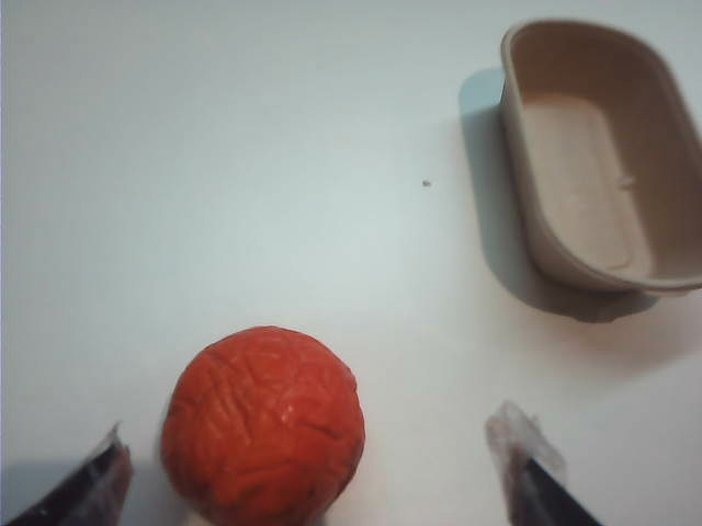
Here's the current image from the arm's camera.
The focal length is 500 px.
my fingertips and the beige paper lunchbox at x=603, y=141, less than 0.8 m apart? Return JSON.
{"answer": true}
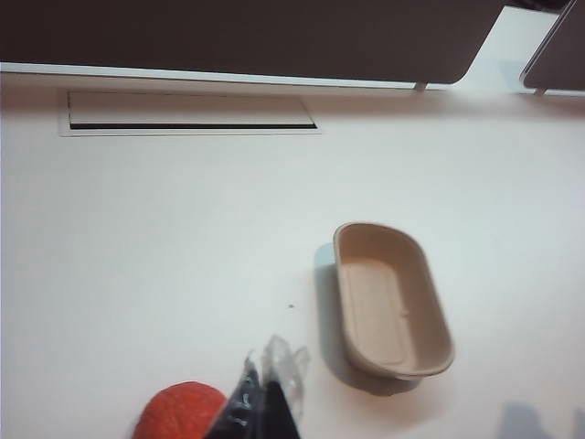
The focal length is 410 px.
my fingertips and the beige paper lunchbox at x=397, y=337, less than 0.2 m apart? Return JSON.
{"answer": false}
